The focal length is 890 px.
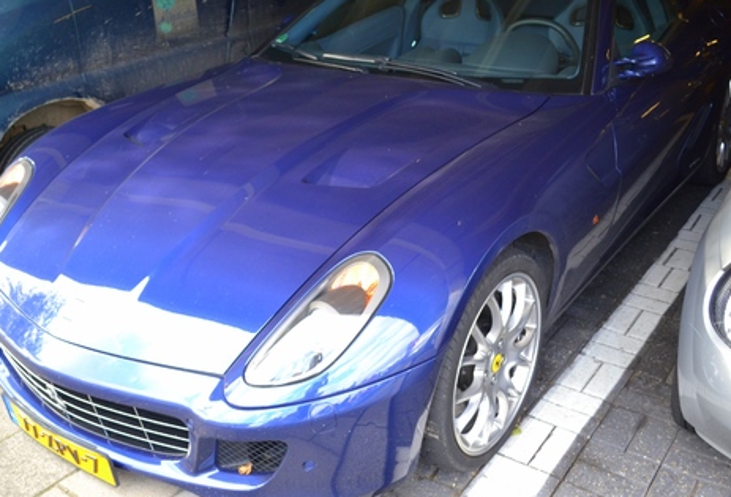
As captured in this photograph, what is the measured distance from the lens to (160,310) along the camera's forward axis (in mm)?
2244

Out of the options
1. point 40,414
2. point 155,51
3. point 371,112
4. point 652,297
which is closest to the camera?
point 40,414

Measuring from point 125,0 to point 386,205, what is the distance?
253 centimetres

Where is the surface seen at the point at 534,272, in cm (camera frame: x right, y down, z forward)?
(52, 7, 275)

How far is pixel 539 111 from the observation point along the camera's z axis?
3032 mm

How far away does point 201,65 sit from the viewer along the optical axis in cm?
485

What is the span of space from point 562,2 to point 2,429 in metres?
2.58

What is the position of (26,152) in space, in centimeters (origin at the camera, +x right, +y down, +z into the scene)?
(-120, -34, 308)

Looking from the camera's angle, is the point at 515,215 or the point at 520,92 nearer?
the point at 515,215

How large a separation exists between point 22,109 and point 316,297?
2390mm

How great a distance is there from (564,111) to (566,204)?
0.38 meters

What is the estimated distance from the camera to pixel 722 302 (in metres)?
2.51

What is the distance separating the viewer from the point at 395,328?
2198mm

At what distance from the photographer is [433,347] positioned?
2242 millimetres

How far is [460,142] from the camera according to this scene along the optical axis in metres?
2.80

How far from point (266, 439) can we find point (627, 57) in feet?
6.96

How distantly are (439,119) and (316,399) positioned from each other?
48.3 inches

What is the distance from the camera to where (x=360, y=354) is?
7.09 feet

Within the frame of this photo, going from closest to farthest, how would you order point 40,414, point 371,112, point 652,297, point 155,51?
point 40,414
point 371,112
point 652,297
point 155,51

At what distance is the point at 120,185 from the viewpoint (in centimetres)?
271

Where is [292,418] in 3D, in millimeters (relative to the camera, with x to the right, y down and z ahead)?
(-172, 404, 2106)

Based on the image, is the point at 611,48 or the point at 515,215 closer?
the point at 515,215

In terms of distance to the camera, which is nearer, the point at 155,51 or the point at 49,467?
the point at 49,467
